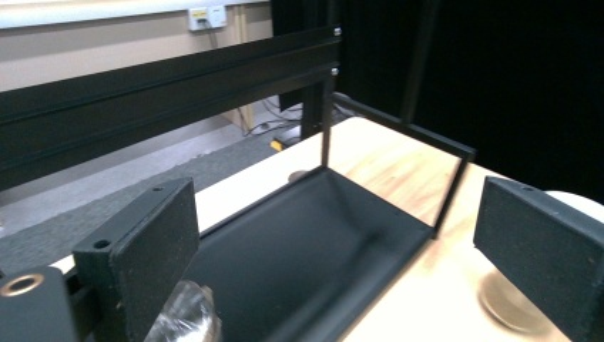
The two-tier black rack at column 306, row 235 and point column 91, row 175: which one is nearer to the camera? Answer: two-tier black rack at column 306, row 235
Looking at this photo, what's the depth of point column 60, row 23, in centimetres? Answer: 112
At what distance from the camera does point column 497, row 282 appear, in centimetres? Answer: 32
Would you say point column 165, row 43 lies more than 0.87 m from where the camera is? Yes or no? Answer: yes
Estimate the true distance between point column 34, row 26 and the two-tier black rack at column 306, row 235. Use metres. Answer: 1.31
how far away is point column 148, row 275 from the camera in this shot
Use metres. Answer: 0.07
